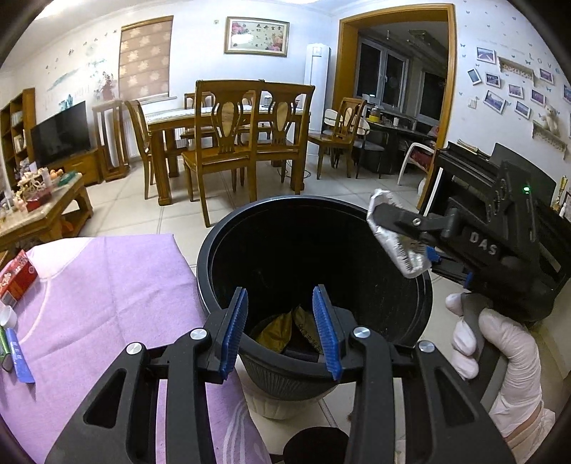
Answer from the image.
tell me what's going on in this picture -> a black gripper with blue fingertips faces an open black bin next to a cloth-covered table, while a white-gloved hand holds another gripper with a crinkly clear and silver item over the bin in a home-like room.
How much distance separates the camera from the spot at pixel 217,200? (Unit: m) Digits only. -> 1.9
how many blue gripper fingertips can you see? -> two of them
depth check: the black trash bin near 228,250 vs the purple-clothed table near 107,286, which is farther -> black trash bin
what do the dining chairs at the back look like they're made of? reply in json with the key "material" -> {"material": "wood"}
